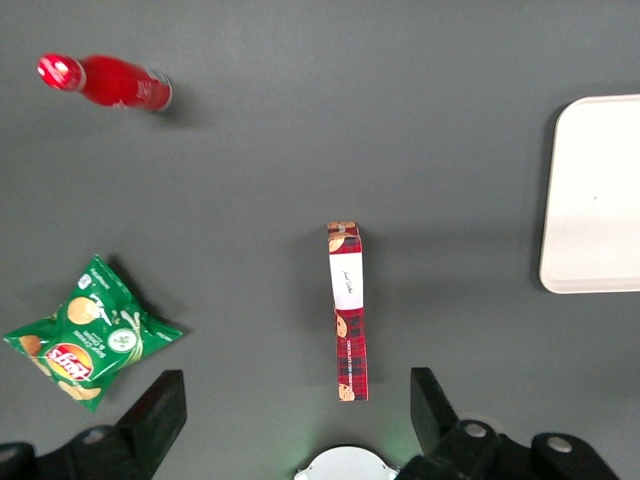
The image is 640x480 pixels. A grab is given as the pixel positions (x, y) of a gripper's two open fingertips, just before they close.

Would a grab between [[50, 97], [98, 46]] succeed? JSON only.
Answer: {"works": true}

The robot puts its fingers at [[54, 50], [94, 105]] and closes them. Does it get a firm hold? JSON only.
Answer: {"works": true}

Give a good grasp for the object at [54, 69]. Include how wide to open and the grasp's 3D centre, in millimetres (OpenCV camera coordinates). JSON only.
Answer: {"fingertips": [[62, 113], [106, 50]], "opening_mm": 76, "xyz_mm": [-224, -153, 361]}

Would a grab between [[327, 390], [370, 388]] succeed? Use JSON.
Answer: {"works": false, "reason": "off_balance"}

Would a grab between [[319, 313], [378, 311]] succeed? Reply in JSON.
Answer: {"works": true}

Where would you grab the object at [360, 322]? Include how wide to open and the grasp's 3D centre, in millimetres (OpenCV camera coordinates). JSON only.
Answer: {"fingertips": [[328, 317], [370, 314]], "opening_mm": 58, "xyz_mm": [36, 96, 523]}

